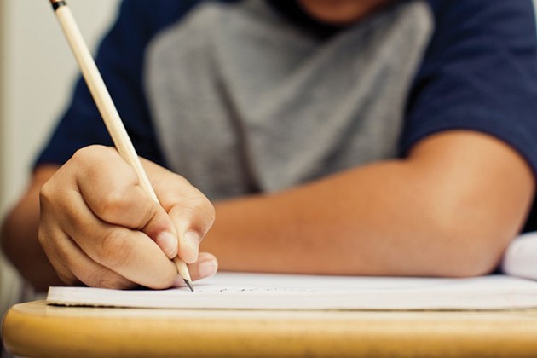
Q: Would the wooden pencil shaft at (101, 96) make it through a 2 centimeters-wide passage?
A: Yes
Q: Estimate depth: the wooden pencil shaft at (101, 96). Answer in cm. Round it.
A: 43
